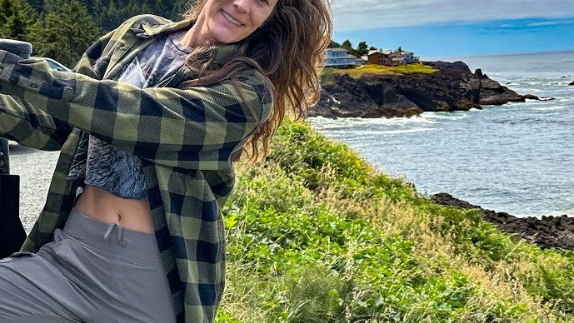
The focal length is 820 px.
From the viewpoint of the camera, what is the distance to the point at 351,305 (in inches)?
215

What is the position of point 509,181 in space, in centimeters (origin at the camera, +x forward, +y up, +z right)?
(2756, -66, 739)

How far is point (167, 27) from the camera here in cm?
241

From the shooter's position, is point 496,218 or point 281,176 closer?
point 281,176

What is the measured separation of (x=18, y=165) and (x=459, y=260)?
233 inches

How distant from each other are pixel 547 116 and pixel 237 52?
58.6 metres

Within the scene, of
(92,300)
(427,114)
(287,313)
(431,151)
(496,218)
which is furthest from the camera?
(427,114)

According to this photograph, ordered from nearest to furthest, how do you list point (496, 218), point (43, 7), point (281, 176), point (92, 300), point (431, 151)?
point (92, 300)
point (281, 176)
point (496, 218)
point (431, 151)
point (43, 7)

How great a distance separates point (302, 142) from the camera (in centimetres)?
1348

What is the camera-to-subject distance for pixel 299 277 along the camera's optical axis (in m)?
5.62

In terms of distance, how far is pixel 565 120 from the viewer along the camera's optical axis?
5520 cm

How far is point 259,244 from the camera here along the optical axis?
21.9 ft

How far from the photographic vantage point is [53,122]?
7.30 ft

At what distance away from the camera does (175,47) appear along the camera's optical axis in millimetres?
2357

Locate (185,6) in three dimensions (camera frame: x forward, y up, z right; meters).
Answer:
(2.85, 0.54, -0.35)

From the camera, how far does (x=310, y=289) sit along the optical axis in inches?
218

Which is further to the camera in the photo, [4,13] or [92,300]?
[4,13]

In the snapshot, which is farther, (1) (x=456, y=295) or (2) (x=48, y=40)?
(2) (x=48, y=40)

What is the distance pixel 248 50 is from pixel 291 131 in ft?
37.6

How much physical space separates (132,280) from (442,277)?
595cm

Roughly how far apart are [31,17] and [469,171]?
21.1 metres

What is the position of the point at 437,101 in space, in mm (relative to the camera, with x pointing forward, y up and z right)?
(64290, 4606, 11675)

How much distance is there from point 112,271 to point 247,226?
5.12m
